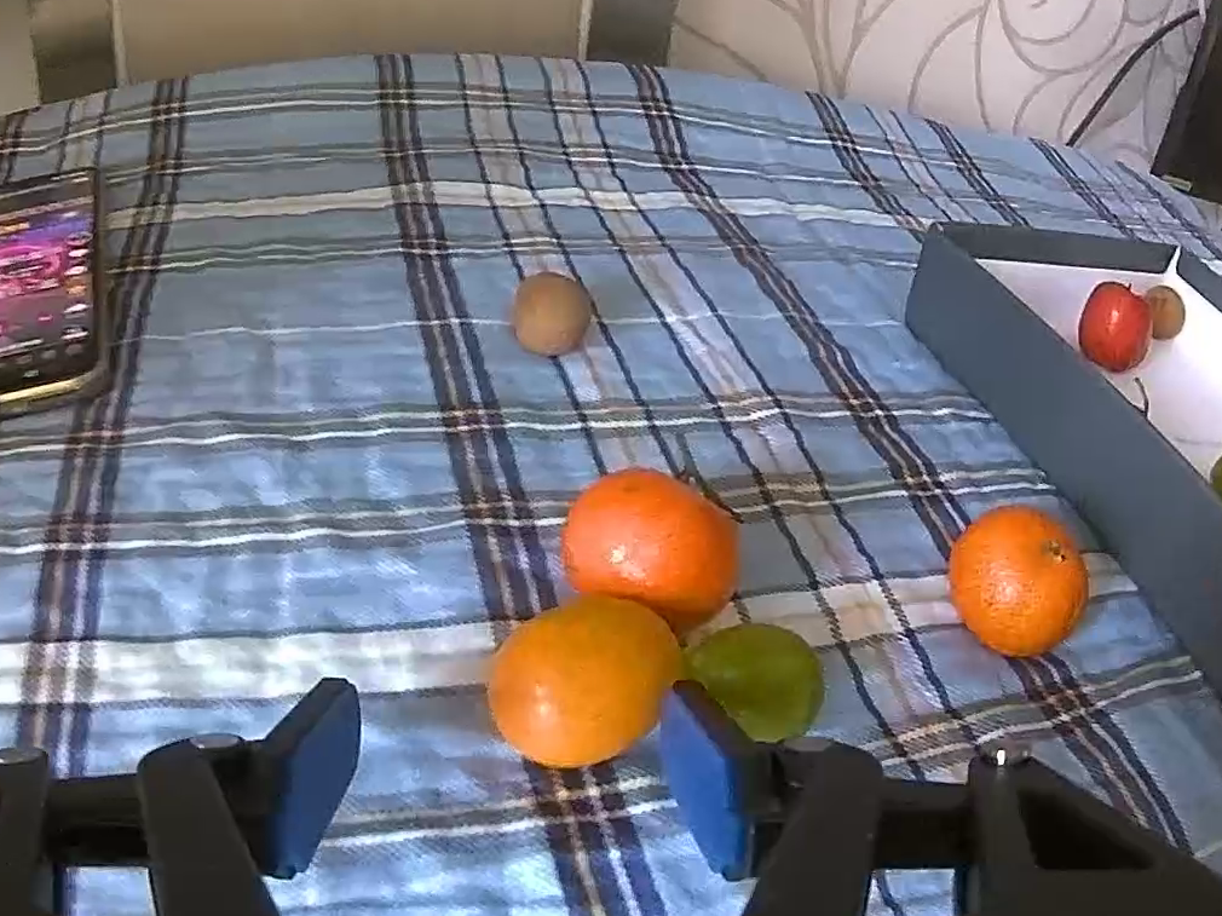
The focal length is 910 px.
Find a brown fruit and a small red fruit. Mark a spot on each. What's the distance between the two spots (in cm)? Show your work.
Brown fruit: at (551, 317), depth ~ 26.6 cm
Small red fruit: at (1116, 322), depth ~ 29.0 cm
Gap in the image plane ~ 22.3 cm
Depth gap = 29.0 - 26.6 = 2.4 cm
Distance = sqrt(gap in the image plane**2 + depth gap**2) = sqrt(22.3**2 + 2.4**2) = 22.4 cm
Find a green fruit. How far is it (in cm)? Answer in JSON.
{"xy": [766, 678], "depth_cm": 16.6}
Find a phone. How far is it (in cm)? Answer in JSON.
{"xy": [0, 328], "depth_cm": 25.4}
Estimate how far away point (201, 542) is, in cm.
20.7
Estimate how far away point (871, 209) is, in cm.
39.1
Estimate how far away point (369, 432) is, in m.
0.242
